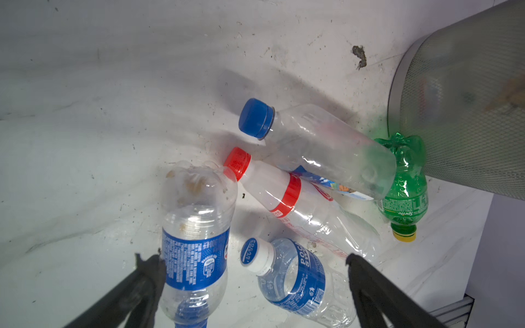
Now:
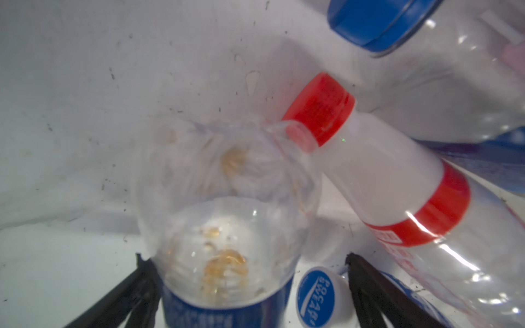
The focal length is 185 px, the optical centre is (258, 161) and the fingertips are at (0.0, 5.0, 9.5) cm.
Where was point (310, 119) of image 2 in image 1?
[233, 167]
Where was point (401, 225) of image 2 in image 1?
[279, 206]
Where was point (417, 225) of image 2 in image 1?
[284, 204]
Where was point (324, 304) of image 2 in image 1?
[252, 251]
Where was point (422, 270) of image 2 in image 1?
[295, 225]
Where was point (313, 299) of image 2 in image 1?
[248, 251]
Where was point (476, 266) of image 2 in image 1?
[307, 216]
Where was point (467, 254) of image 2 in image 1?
[303, 212]
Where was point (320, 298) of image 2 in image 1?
[251, 249]
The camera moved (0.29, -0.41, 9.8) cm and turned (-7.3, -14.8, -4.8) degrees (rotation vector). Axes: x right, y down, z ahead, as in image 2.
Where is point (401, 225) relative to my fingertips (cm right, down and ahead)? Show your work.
Same point in image 1: (279, 206)
Lens distortion: small
Without the rotation = (279, 206) rotated by (7.3, 14.8, 4.8) degrees = (326, 187)
Shift in x = 326 - 401 = -75 px
Pixels from centre = 326 - 258 = 68 px
Depth = (focal length · move right - pixels from centre · move ahead) / shift = (185 · 0.29 - 68 · 9.8) / (-75) = (53.65 - 666.4) / (-75) = -612.75 / (-75) = 8.2 cm
Right of the camera = (x - centre x) · depth / focal length = (401 - 258) · 8.2 / 185 = 6.3 cm
Down from the camera = (y - centre y) · depth / focal length = (225 - 161) · 8.2 / 185 = 2.8 cm
From the fingertips = (right, down, depth) - fingertips = (6.3, 2.8, 8.2) - (0.0, 5.0, 9.5) = (6.3, -2.2, -1.3) cm
Would closing now pinch that exact spot? no
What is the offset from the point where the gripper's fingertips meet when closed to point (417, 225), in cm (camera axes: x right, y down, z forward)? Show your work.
Same point in image 1: (284, 204)
Lens distortion: small
Without the rotation = (284, 204) rotated by (7.3, 14.8, 4.8) degrees = (332, 186)
Shift in x = 332 - 417 = -85 px
Pixels from centre = 332 - 258 = 74 px
Depth = (focal length · move right - pixels from centre · move ahead) / shift = (185 · 0.29 - 74 · 9.8) / (-85) = (53.65 - 725.2) / (-85) = -671.55 / (-85) = 7.9 cm
Right of the camera = (x - centre x) · depth / focal length = (417 - 258) · 7.9 / 185 = 6.8 cm
Down from the camera = (y - centre y) · depth / focal length = (225 - 161) · 7.9 / 185 = 2.7 cm
From the fingertips = (right, down, depth) - fingertips = (6.8, 2.7, 7.9) - (0.0, 5.0, 9.5) = (6.8, -2.3, -1.6) cm
Would closing now pinch that exact spot? no
